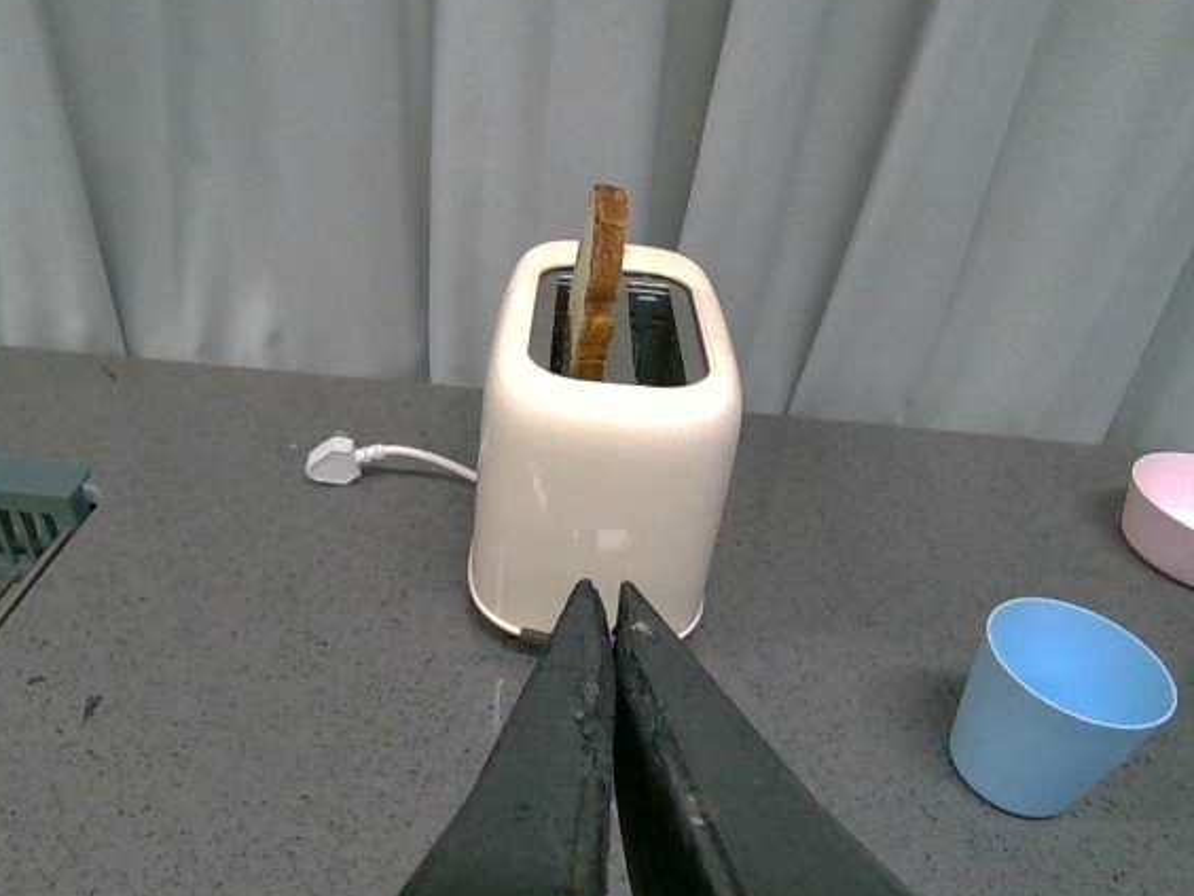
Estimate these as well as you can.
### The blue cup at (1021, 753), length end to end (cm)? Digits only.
10.2

